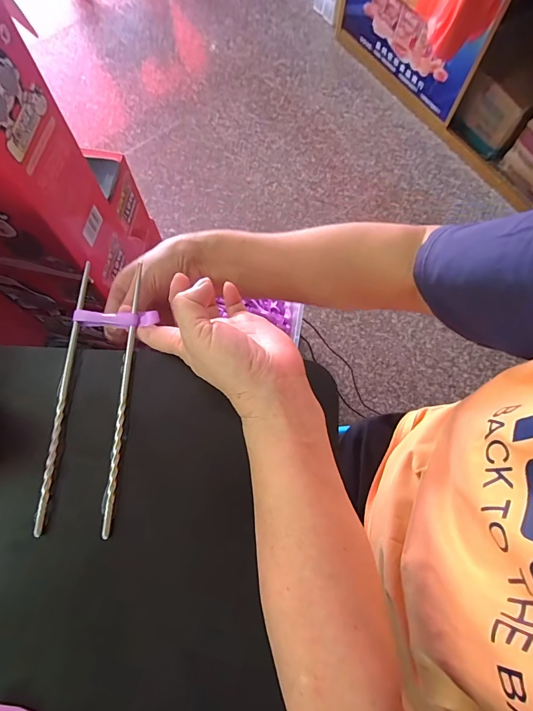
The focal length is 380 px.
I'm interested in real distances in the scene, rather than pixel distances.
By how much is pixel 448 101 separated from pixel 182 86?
3.108 ft

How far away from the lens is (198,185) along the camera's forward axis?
1.36 metres

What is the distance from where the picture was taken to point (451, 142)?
145.9cm

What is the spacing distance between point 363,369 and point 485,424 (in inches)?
34.11

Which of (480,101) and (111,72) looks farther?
(111,72)

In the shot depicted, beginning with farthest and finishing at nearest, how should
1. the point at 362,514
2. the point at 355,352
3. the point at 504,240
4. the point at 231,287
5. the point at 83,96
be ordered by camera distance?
the point at 83,96 > the point at 355,352 > the point at 362,514 > the point at 231,287 > the point at 504,240

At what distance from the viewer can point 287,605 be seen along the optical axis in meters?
0.21

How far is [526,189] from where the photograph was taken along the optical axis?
136.3 centimetres

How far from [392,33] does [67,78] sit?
1182 millimetres

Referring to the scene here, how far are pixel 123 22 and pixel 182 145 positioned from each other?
2.408ft

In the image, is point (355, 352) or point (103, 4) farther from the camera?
point (103, 4)

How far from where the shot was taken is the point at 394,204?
1.35 m

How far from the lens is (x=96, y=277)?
1.771 ft

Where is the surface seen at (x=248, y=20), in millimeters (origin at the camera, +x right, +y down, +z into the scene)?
(-77, -1316, 1702)

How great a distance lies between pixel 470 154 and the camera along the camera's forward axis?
1444 millimetres

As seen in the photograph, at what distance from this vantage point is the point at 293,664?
0.19 metres

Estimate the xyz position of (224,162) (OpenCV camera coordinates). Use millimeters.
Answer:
(-148, -643, 1400)

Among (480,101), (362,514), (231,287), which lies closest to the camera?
(231,287)

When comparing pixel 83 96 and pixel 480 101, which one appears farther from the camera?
pixel 83 96

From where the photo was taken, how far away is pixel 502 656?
188mm

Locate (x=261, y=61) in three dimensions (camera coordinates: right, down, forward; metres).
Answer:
(-0.025, -1.087, 1.588)

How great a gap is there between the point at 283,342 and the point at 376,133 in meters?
1.44

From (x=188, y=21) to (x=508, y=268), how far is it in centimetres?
198.5
